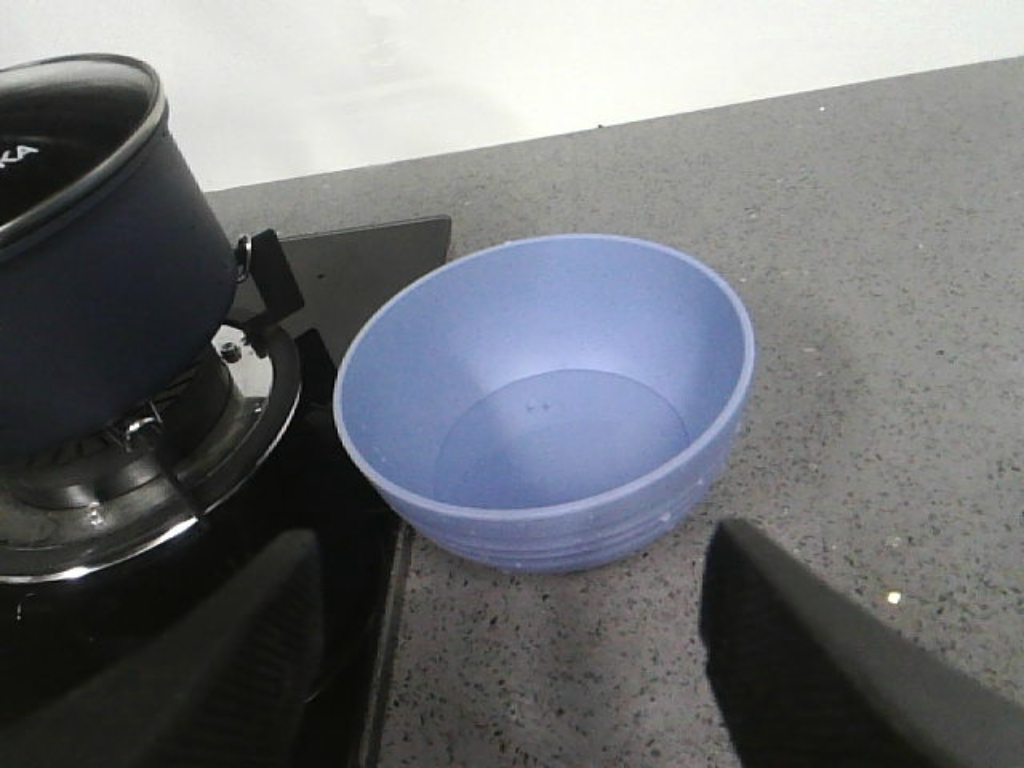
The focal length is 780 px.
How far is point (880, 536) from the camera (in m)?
0.28
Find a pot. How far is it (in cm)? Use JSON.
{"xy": [119, 268], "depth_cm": 27.9}
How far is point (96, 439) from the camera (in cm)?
32.3
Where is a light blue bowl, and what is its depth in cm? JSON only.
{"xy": [538, 404], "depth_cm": 34.5}
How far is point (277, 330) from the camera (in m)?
0.42
